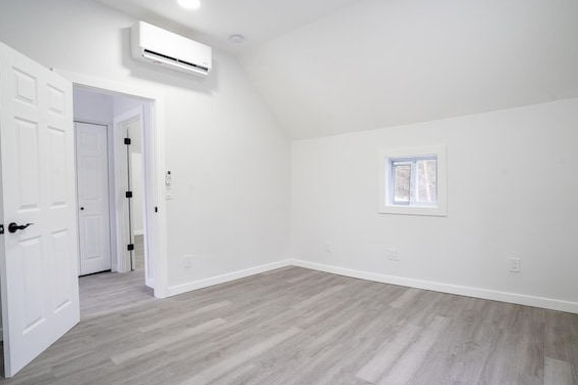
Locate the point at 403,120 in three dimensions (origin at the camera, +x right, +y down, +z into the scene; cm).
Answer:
(134, -85, 365)

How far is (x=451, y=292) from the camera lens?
3.36 m

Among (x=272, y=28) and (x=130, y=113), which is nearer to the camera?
(x=272, y=28)

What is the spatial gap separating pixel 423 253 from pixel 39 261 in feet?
11.7

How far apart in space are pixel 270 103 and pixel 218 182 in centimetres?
140

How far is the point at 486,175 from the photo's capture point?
316 centimetres

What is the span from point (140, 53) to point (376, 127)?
2.71 metres

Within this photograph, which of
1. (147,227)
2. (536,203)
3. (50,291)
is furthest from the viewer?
(147,227)

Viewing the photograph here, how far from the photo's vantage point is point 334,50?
3.32 m

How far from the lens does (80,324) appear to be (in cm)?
270

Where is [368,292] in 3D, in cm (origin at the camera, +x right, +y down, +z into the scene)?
(88, 111, 347)

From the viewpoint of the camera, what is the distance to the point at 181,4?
9.22 ft

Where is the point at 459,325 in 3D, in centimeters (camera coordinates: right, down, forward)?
(141, 110, 258)

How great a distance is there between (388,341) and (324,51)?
286 cm

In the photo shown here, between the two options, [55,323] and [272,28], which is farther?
[272,28]

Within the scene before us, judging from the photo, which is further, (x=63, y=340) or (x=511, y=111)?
(x=511, y=111)

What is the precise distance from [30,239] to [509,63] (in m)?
4.02

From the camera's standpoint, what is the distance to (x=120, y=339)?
2.42m

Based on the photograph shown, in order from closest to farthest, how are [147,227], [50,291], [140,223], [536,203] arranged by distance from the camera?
1. [50,291]
2. [536,203]
3. [147,227]
4. [140,223]

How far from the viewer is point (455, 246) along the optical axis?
11.0ft

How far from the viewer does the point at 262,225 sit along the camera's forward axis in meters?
4.42

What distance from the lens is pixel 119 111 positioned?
174 inches

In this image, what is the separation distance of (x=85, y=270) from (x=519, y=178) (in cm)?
527
